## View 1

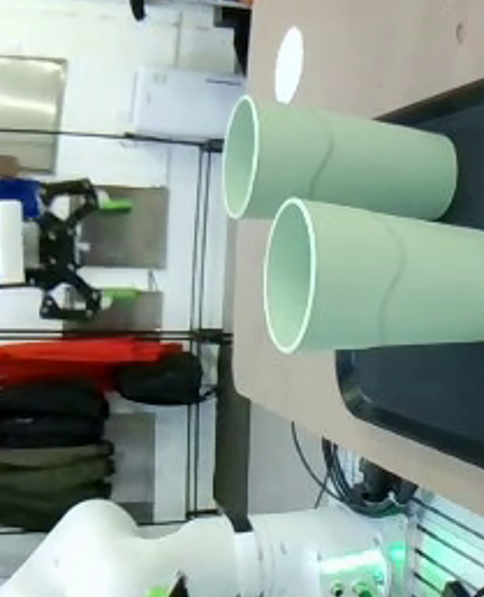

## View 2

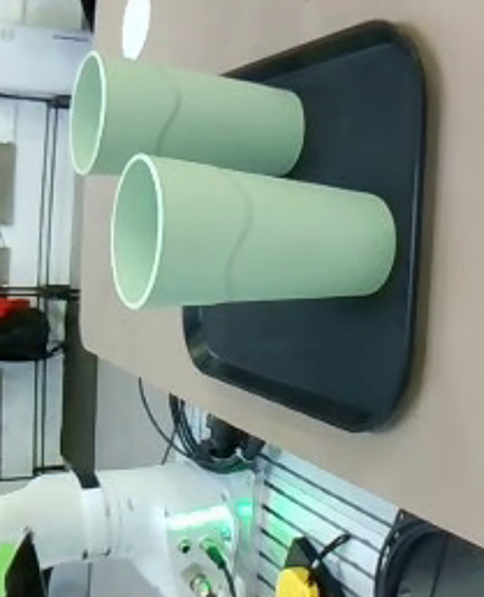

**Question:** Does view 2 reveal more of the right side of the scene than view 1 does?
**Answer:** Yes.

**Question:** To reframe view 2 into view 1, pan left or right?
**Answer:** Left.

